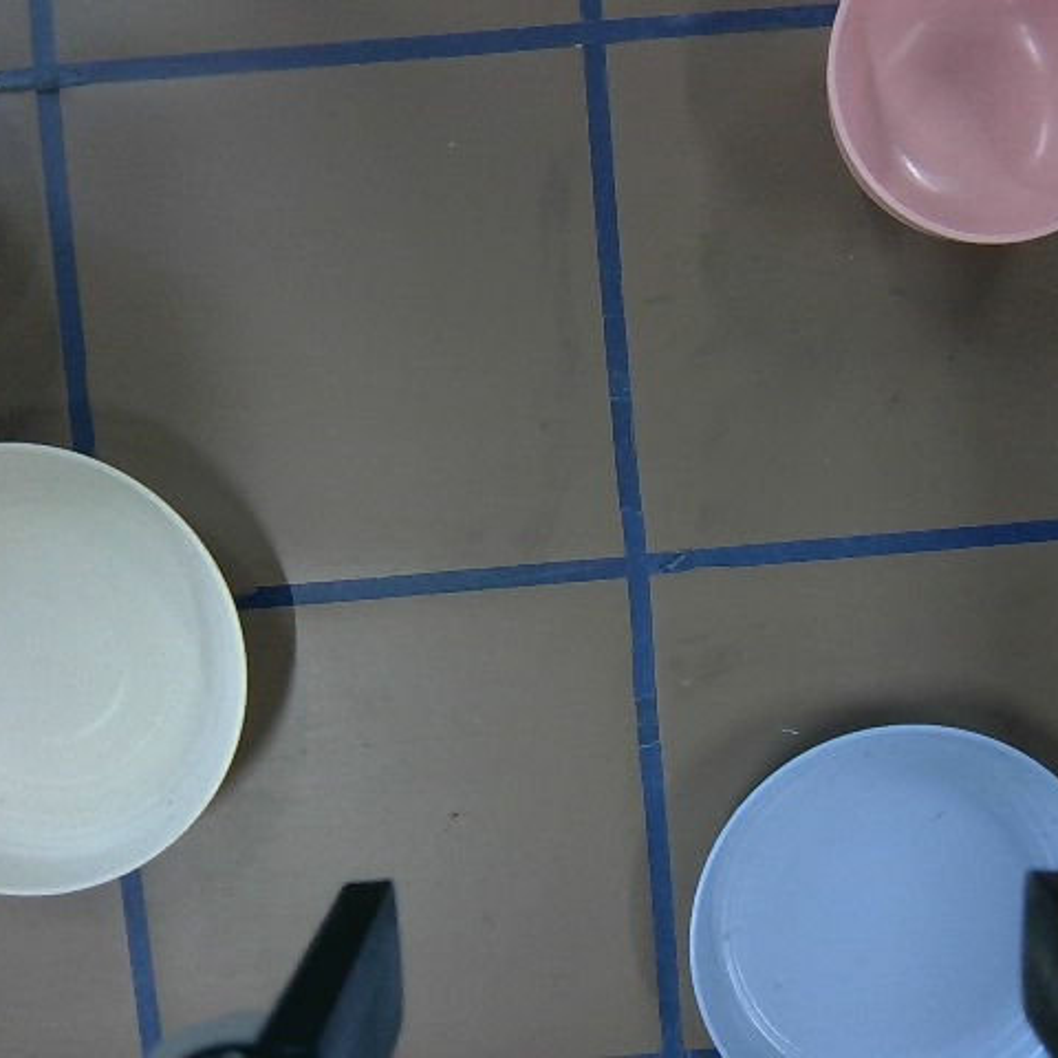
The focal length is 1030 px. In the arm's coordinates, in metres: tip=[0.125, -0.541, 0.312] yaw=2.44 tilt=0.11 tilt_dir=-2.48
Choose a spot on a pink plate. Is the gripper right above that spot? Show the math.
Pink plate: at (992, 120)
Spot straight below the gripper: (642, 650)
Gap right in the image ≈ 0.162 m
Gap up in the image ≈ 0.233 m
Image right, in the arm's axes = (cos(yaw), sin(yaw)) = (cos(2.44), sin(2.44)) = (-0.764, 0.645)
Image up, in the arm's axes = (-sin(yaw), cos(yaw)) = (-0.645, -0.764)
Move = gap right × image right + gap up × image up = 0.162 × (-0.764, 0.645) + 0.233 × (-0.645, -0.764) = (-0.274, -0.074) m
New position = tip + move = (0.125, -0.541) + (-0.274, -0.074) = (-0.149, -0.615) m
Length of the move = √((-0.274)² + (-0.074)²) = 0.284 m
Lined up (within 0.02 m)? 0.284 ≥ 0.02, so no
